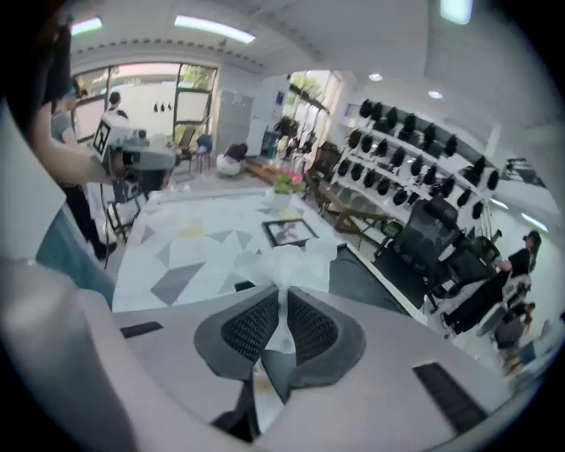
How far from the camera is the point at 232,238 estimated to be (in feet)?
1.125

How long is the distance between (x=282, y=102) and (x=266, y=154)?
1996 mm

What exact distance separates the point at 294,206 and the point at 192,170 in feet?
11.582

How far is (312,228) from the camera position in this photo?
459mm

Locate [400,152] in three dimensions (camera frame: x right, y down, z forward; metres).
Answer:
(1.347, -0.808, 1.148)

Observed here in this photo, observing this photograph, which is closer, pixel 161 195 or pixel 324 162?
pixel 161 195

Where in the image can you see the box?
[362, 277]

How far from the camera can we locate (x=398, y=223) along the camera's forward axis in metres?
1.684

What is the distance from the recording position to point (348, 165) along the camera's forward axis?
1646 millimetres

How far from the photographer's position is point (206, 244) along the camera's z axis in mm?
307

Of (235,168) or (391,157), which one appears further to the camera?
(235,168)

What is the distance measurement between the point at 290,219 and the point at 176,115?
4.636 meters

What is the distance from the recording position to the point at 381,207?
59.79 inches

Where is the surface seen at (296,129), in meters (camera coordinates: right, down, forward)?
(0.473, -3.492, 4.439)

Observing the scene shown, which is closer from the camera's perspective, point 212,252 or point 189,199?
point 212,252

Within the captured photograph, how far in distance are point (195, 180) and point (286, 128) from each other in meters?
3.692

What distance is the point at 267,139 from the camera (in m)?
4.293

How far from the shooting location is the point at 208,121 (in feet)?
9.744
